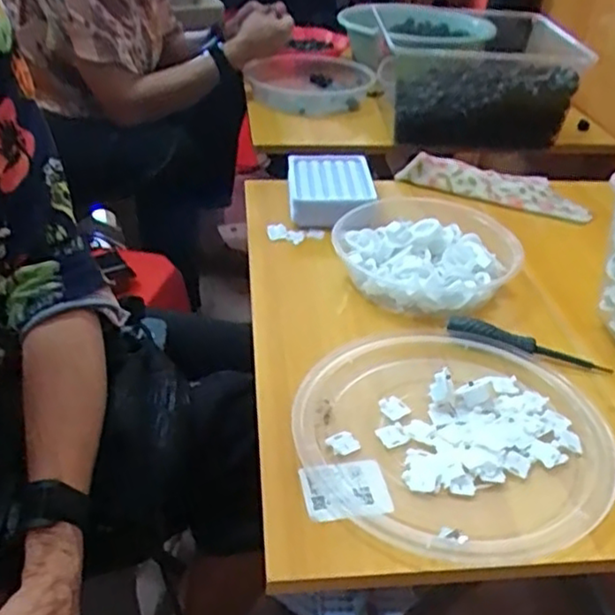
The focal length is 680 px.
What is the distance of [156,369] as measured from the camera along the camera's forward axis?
63.0cm

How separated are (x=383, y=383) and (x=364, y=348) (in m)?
0.041

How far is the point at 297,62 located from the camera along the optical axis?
4.682ft

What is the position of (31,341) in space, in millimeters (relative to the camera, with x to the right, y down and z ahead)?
(-221, 27, 549)

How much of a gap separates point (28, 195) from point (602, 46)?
104.2cm

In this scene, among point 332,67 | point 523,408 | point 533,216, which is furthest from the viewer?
point 332,67

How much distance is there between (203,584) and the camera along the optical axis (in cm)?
67.6

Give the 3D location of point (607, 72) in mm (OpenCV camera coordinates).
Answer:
(519, -407, 1187)

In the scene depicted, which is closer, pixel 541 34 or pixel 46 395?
pixel 46 395

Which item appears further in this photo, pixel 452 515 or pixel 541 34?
pixel 541 34

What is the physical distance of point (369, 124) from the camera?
128.5 centimetres

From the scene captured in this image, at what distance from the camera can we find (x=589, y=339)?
68.7cm

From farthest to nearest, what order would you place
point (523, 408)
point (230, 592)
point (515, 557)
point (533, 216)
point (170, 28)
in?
point (170, 28) > point (533, 216) > point (230, 592) > point (523, 408) > point (515, 557)

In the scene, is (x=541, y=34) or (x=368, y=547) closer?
(x=368, y=547)

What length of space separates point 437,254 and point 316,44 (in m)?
0.992

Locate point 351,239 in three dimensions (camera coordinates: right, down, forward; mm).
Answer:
(47, -73, 734)

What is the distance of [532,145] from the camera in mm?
1090

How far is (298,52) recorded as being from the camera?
1.443 m

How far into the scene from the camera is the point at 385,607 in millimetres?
900

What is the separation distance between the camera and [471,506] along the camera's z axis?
0.469m

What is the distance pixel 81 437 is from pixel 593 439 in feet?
1.284

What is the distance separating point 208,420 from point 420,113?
686 mm

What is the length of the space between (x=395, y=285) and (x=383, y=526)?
0.271 m
